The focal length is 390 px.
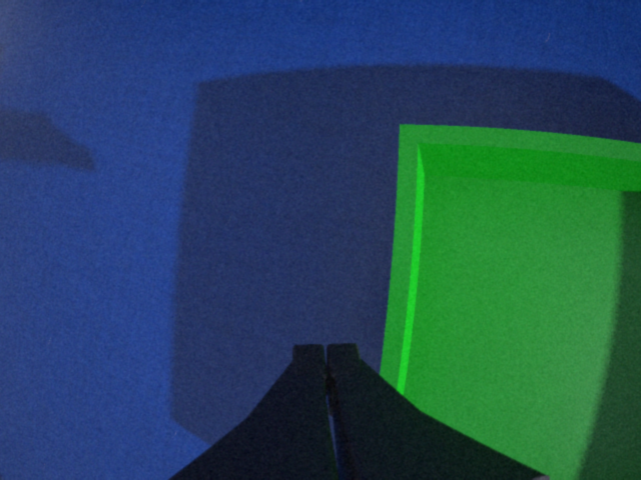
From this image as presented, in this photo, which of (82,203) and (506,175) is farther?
(82,203)

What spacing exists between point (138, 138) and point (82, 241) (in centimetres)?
10.3

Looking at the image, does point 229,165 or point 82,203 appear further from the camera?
point 82,203

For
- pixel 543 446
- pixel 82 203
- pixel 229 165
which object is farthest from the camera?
pixel 82 203

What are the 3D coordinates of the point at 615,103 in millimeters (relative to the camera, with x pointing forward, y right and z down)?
(177, 178, -81)

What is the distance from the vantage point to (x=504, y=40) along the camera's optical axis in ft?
0.653

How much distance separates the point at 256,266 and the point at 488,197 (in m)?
0.142

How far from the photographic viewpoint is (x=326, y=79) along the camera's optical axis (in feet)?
0.762

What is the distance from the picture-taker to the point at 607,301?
6.76 inches

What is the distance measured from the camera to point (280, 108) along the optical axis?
0.240m

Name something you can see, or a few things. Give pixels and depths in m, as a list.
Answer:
- bin (562, 299): 0.180 m

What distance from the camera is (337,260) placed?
0.224 meters

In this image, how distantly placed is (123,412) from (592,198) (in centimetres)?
36.3

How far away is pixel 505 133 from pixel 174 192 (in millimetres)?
216

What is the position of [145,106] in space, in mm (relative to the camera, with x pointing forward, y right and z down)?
(277, -139, -107)

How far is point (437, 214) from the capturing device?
204 mm

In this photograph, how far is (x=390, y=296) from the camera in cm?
14.9

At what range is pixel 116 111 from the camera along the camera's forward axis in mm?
288
